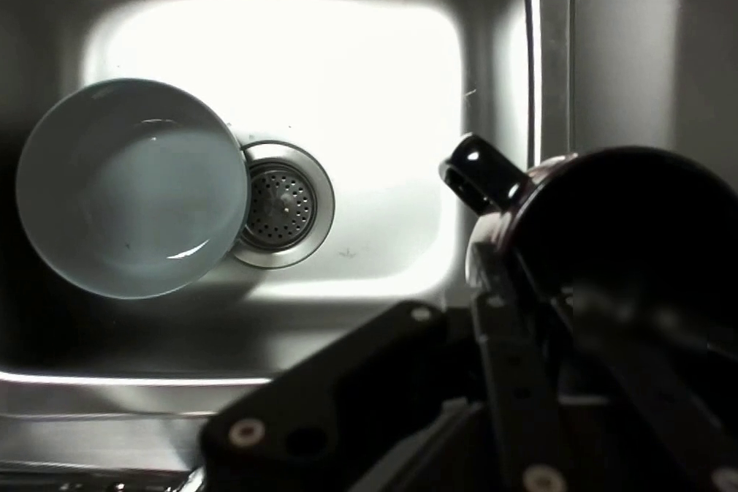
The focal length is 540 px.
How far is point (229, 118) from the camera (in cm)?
49.9
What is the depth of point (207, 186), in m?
0.496
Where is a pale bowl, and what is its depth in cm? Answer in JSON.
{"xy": [127, 192], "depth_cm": 49.1}
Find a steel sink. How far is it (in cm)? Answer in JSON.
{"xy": [394, 244], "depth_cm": 50.5}
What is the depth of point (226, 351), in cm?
49.4
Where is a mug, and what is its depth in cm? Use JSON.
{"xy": [650, 214], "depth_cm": 18.9}
